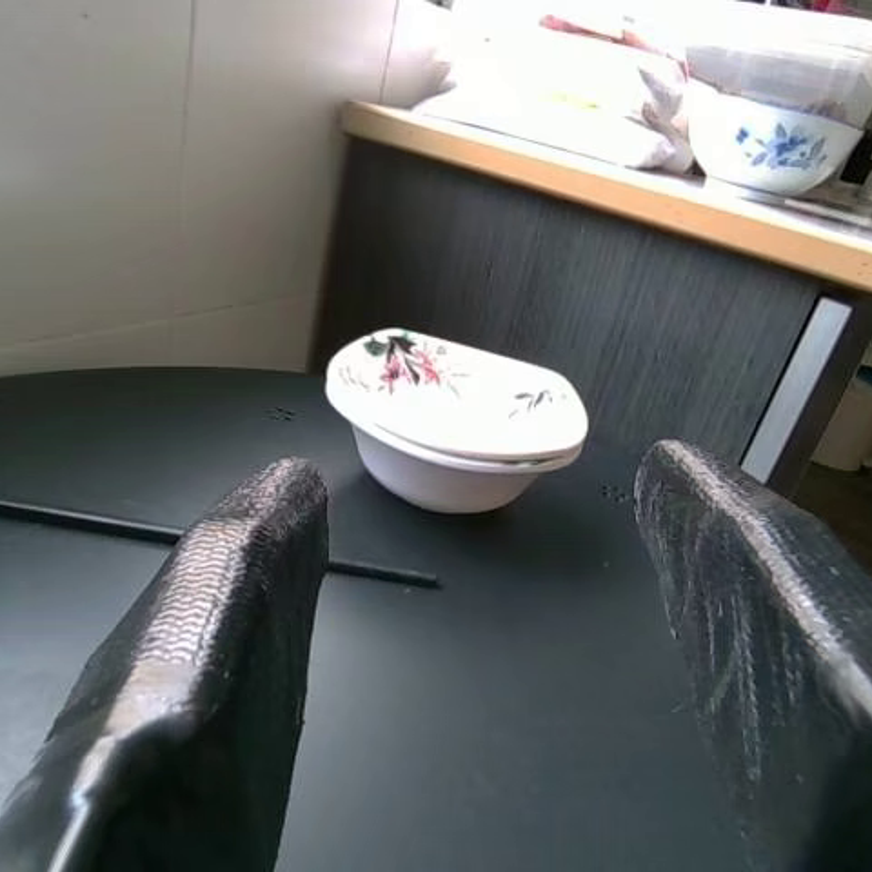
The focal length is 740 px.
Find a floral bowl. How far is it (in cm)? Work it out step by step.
Pixel: (751, 144)
Opposite edges: (690, 128), (839, 166)
Apparent span = √((839 - 690)² + (166 - 128)²) = 154 px
Real span ≈ 10.6 cm
Distance = focal length × real span / apparent span = 740 × 10.6 / 154 = 50.9 cm
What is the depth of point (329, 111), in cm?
59.1
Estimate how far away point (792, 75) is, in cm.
45.7
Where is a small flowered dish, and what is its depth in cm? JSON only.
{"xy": [451, 398], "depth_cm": 44.7}
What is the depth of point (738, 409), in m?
0.49
